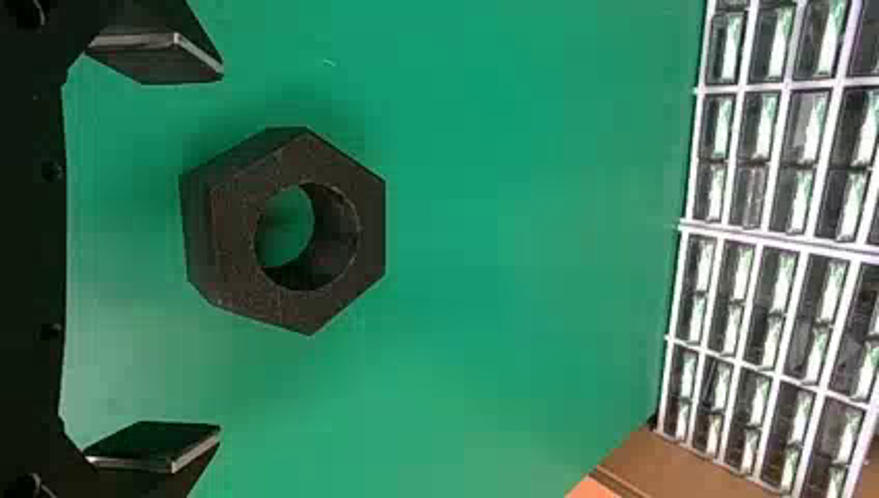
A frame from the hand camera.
[request] Which is nearer in depth, the green desk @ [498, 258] or the black hexagonal nut?
[reply] the black hexagonal nut
[request] the black hexagonal nut how wide
Measure in metres.
[reply] 0.093 metres
[request] How long would a straight line from the black hexagonal nut @ [222, 243] to the green desk be, in metres?
[reply] 0.232 metres
